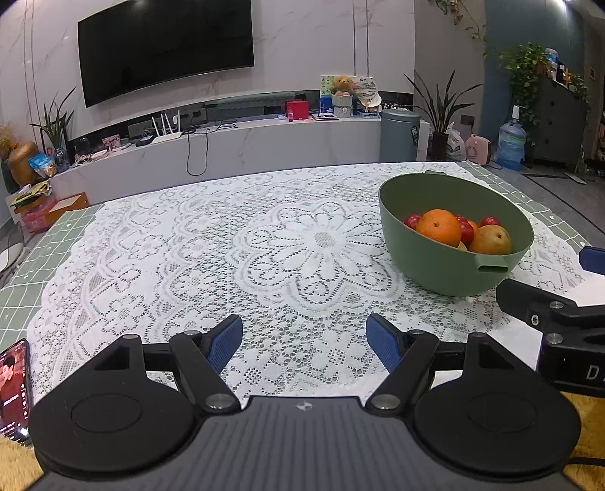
Q: Point (110, 119) is further than point (489, 227) by how much? Tell me briefly.
A: Something like 4.1ft.
Q: How far away from the viewer does point (393, 145) sit? Tell me briefly.
A: That's 5.3ft.
Q: Using depth, how far is point (393, 145) from point (226, 74)? Tell me briefly.
A: The distance is about 3.9ft.
Q: Report the point-to-point distance between point (338, 449) and point (110, 119). Tell me briefly.
A: I'd say 7.5ft.
Q: What's the range from the camera to point (226, 74)? Tell me briefly.
A: The camera is 5.1ft from point (226, 74).
Q: Determine whether point (210, 157) or point (338, 449) is closer to the camera. Tell me briefly.
A: Pretty sure it's point (338, 449).
Q: Find the distance between point (106, 187) and the camera. Tell me briefly.
A: It's roughly 5.1ft from the lens.
Q: If I drew a straight line from point (106, 187) to point (489, 227), how long would it be? Tell me briefly.
A: About 6.8ft apart.
